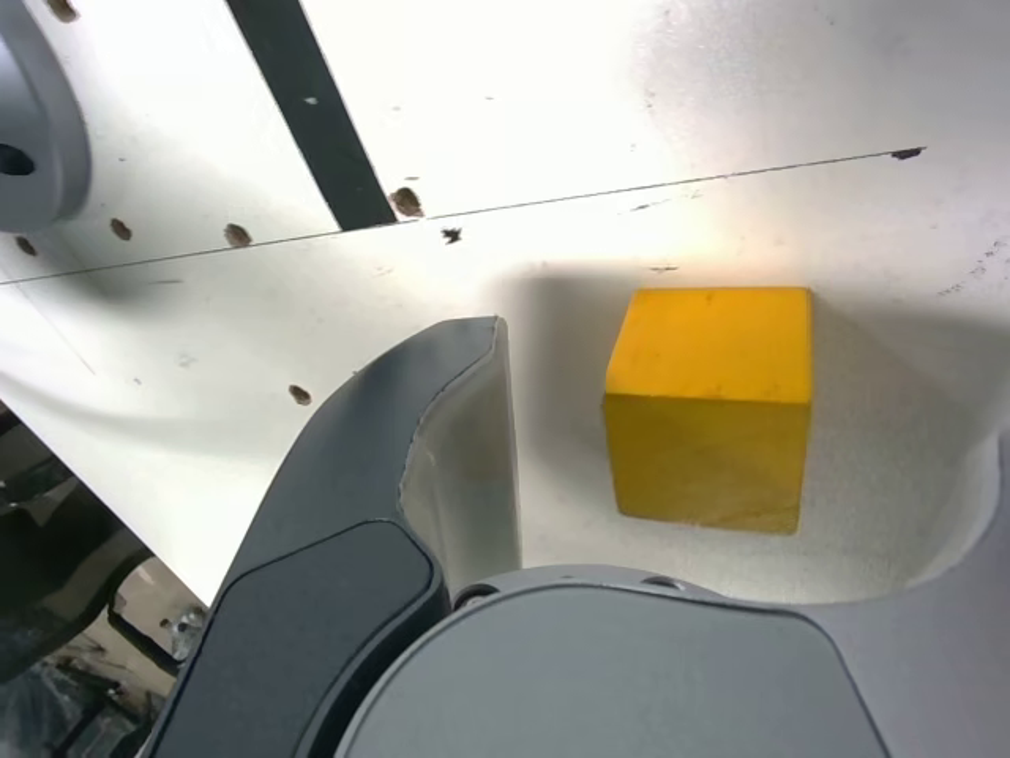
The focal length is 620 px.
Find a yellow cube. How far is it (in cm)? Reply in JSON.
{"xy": [710, 386], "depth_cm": 12.1}
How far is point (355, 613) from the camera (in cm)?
6.7
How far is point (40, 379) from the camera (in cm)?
30.6
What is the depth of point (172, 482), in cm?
33.2
